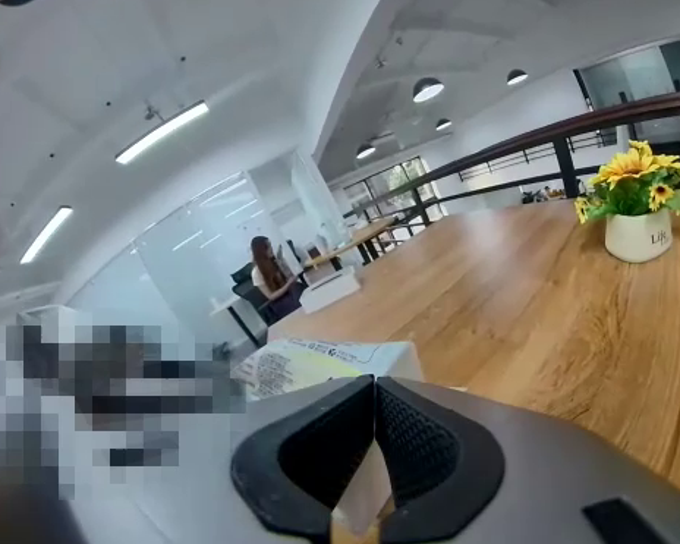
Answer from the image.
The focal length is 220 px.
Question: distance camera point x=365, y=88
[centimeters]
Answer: 355.6 cm

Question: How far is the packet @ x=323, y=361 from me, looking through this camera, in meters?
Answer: 0.138 m

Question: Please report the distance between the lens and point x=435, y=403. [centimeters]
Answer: 7.3 cm

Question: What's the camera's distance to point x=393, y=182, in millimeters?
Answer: 5537 mm

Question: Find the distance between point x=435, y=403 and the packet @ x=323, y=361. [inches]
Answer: 3.2 in

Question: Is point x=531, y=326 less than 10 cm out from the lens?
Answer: no

